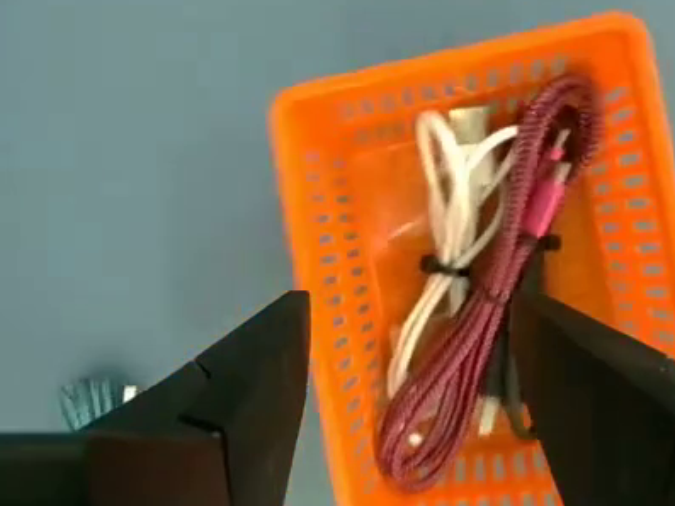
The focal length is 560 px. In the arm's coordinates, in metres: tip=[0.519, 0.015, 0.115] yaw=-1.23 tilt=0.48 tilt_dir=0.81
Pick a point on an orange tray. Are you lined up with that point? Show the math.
Orange tray: pixel (323, 179)
Going straight down, the gripper lands at: (460, 293)
Error right in the picture ≈ -0.045 m
Error up in the picture ≈ 0.040 m
Picture right, in the arm's axes = (cos(yaw), sin(yaw)) = (cos(-1.23), sin(-1.23)) = (0.334, -0.942)
Picture up, in the arm's axes = (-sin(yaw), cos(yaw)) = (0.942, 0.334)
Move = error right · picture right + error up · picture up = -0.045 · (0.334, -0.942) + 0.040 · (0.942, 0.334) = (0.023, 0.056) m
Target = tip + move = (0.519, 0.015) + (0.023, 0.056) = (0.542, 0.071) m
Distance to move = √(0.023² + 0.056²) = 0.061 m
Lined up (within 0.02 m)? 0.061 ≥ 0.02, so no
